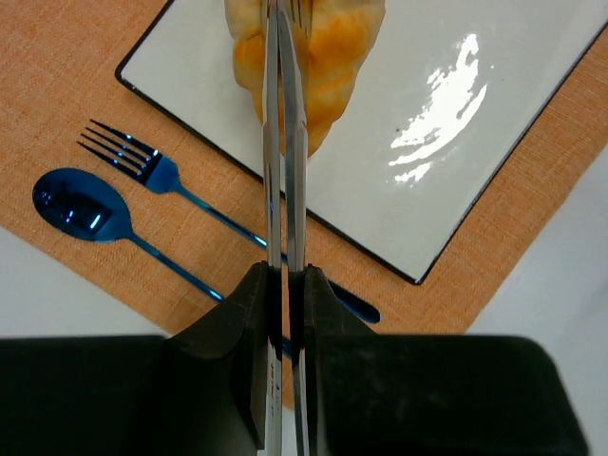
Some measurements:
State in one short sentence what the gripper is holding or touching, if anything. The gripper's metal fingers appear to be touching a golden, pastry-like item.
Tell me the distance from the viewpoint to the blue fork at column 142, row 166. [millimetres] 231
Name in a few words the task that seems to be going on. Picking up or placing food on a plate
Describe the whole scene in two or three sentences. A gripper with long metal fingers reaches over a white, dark-rimmed plate with a golden, pastry-like item on it. A blue fork and a blue spoon lie beside the plate on an orange mat. The mat rests on a pale surface.
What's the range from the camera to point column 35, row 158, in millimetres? 227
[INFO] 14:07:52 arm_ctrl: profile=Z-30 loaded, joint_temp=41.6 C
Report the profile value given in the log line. Z-30
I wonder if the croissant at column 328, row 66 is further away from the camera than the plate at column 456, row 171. no
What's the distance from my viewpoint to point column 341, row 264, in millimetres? 239
